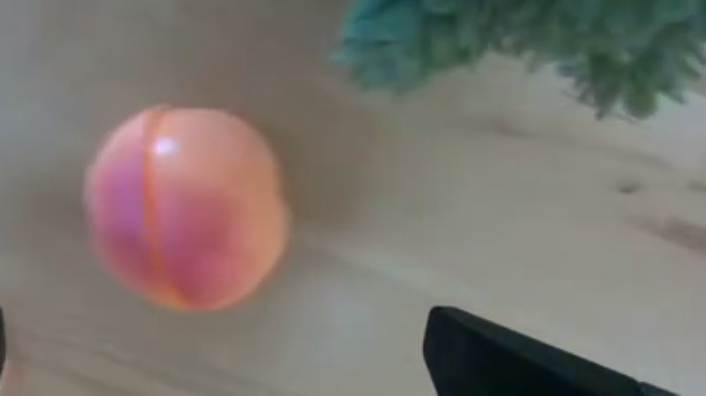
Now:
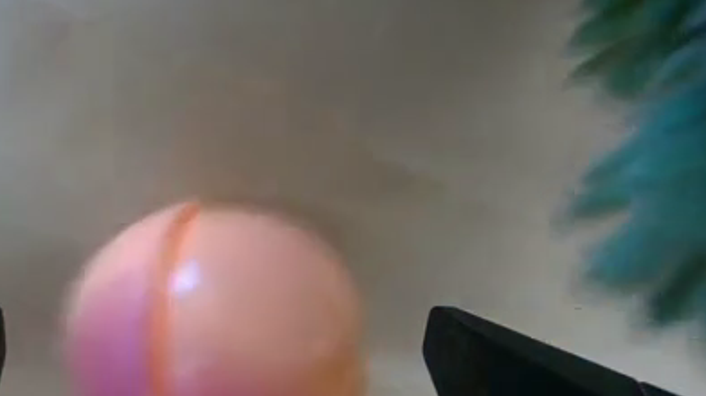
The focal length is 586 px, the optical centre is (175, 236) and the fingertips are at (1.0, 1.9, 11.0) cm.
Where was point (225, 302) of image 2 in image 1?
[191, 159]
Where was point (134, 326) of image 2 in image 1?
[132, 175]
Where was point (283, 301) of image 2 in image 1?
[230, 156]
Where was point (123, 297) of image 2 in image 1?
[125, 159]
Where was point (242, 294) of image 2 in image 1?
[204, 151]
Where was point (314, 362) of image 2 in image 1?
[250, 192]
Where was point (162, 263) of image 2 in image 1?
[148, 135]
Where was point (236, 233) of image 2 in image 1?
[197, 119]
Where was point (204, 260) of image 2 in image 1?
[175, 134]
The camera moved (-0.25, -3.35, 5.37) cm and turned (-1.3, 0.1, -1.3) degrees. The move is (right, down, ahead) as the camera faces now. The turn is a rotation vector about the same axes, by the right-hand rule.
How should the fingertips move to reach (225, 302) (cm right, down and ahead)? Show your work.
In image 1: (191, 159)
Lens distortion: small
Corrected for the turn = (191, 159) rotated by (1.3, -0.1, 1.3) degrees = (192, 146)
Shift in y = 146 − 302 = -156 px
Pixels from centre = 146 − 236 = -90 px
Depth = (focal length × move down − pixels from centre × move ahead) / shift = (586 × (-3.35) − (-90) × 5.37) / (-156) = (-1963.1 − (-483.3)) / (-156) = -1479.8 / (-156) = 9.5 cm
Right of the camera = (x − centre x) × depth / focal length = (225 − 175) × 9.5 / 586 = 0.8 cm
Down from the camera = (y − centre y) × depth / focal length = (302 − 236) × 9.5 / 586 = 1.1 cm
Offset = (right, down, depth) − fingertips = (0.8, 1.1, 9.5) − (1.0, 1.9, 11.0) = (-0.2, -0.8, -1.5) cm
Between the fingers? maybe
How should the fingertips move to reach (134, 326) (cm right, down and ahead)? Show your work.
In image 1: (132, 175)
Lens distortion: small
Corrected for the turn = (132, 175) rotated by (1.3, -0.1, 1.3) degrees = (132, 161)
Shift in y = 161 − 326 = -165 px
Pixels from centre = 161 − 236 = -75 px
Depth = (focal length × move down − pixels from centre × move ahead) / shift = (586 × (-3.35) − (-75) × 5.37) / (-165) = (-1963.1 − (-402.75)) / (-165) = -1560.35 / (-165) = 9.5 cm
Right of the camera = (x − centre x) × depth / focal length = (134 − 175) × 9.5 / 586 = -0.7 cm
Down from the camera = (y − centre y) × depth / focal length = (326 − 236) × 9.5 / 586 = 1.5 cm
Offset = (right, down, depth) − fingertips = (-0.7, 1.5, 9.5) − (1.0, 1.9, 11.0) = (-1.7, -0.4, -1.5) cm
Between the fingers? yes
